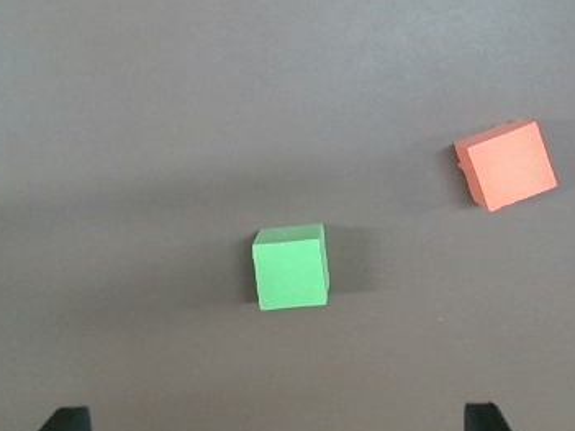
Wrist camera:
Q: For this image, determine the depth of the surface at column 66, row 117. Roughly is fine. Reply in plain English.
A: The depth is 0.60 m.
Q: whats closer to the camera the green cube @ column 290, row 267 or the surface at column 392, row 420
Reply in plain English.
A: I'd say the green cube @ column 290, row 267.
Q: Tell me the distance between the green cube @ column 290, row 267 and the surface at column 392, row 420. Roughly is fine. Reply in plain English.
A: Just about 0.21 m.
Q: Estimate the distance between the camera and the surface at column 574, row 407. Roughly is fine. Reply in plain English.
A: Its depth is about 0.62 m.
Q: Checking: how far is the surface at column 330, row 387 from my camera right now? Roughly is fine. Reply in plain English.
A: Estimated at 0.64 m.
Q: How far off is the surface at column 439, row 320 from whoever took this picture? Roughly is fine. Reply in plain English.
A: About 0.61 m from the camera.
